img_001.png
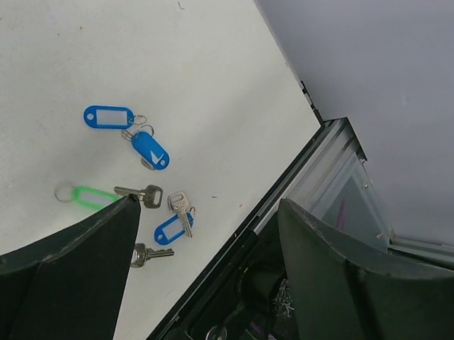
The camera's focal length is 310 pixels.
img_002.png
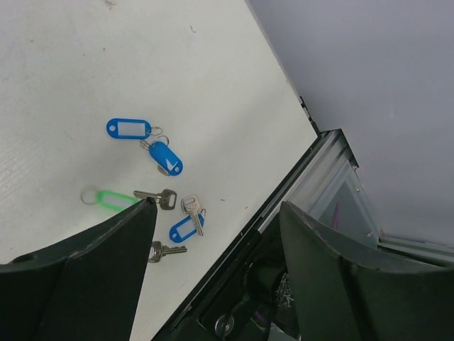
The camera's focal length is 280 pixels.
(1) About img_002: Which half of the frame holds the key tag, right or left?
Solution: left
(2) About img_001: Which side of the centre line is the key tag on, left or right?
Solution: left
